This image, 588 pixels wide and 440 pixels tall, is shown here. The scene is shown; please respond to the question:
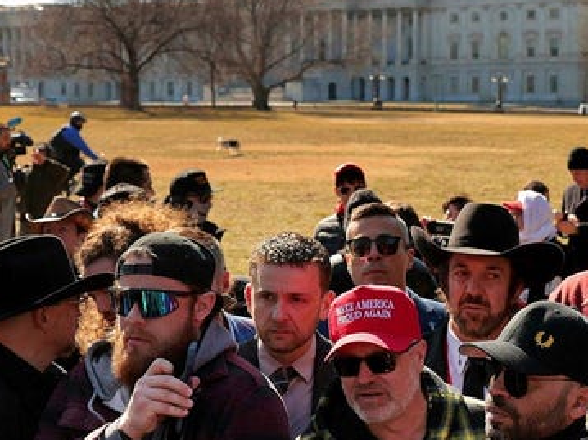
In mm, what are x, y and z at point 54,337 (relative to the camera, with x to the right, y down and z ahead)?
(-879, 435, 4637)

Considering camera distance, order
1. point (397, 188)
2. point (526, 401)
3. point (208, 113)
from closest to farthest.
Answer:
point (526, 401)
point (397, 188)
point (208, 113)

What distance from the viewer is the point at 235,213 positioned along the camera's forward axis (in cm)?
2562

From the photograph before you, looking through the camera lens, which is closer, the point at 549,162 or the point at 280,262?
the point at 280,262

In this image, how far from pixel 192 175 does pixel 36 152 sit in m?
7.51

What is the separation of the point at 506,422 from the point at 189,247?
123cm

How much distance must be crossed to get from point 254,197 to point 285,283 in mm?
23816

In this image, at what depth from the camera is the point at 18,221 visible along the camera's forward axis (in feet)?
64.6

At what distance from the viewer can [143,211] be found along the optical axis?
5.99 meters

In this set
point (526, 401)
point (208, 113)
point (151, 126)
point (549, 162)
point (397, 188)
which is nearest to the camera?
point (526, 401)

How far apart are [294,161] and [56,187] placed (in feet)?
83.0

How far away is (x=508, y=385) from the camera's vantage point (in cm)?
386

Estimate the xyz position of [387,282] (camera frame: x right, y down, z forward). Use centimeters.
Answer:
(51, 34, 684)

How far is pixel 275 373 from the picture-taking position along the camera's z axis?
539 cm

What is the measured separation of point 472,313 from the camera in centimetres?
615

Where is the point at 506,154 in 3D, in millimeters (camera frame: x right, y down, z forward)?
(7221, -2215, 42476)

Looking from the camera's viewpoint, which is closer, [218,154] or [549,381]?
[549,381]

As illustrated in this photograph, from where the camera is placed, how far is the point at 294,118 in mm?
73172

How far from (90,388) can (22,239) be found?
71 cm

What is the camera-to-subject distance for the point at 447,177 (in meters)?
33.6

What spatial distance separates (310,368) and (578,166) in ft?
28.4

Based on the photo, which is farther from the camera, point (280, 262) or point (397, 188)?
point (397, 188)

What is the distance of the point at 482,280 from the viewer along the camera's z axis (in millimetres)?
6199
